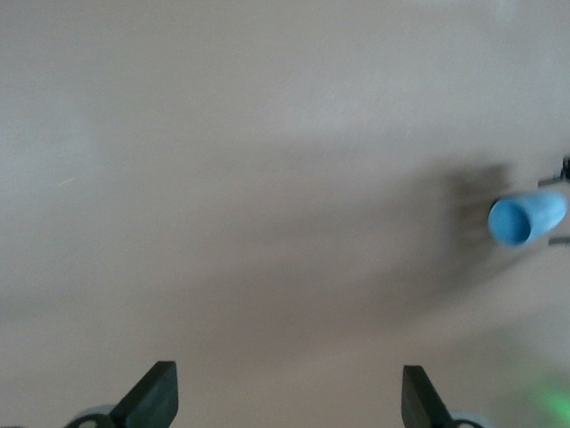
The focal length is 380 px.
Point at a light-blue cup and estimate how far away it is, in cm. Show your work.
Pixel: (521, 217)
Edge pixels: (488, 225), (565, 212)
Size in the image = √((565 − 488)² + (225 − 212)²) = 78 px
Actual size ≈ 11.6 cm
Depth = focal length × actual size / size in the image = 380 × 11.6 / 78 = 56.5 cm
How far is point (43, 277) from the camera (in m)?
0.426
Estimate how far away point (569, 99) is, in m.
0.644
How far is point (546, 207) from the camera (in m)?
0.551
